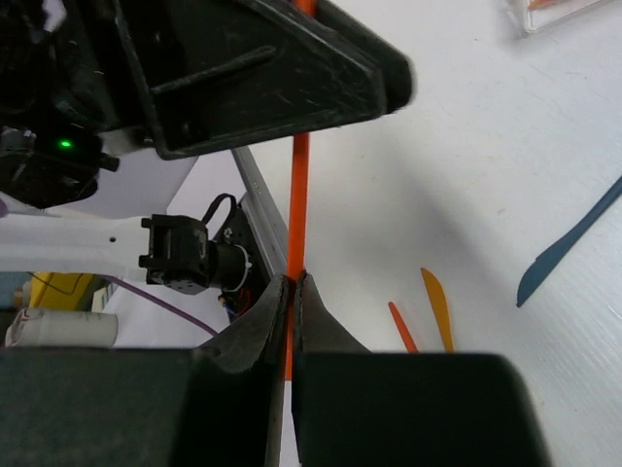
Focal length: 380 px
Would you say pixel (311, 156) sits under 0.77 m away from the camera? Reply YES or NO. YES
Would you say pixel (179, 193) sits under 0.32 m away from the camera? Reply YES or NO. NO
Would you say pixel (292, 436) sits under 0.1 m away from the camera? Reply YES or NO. YES
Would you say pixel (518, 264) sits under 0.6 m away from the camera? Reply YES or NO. YES
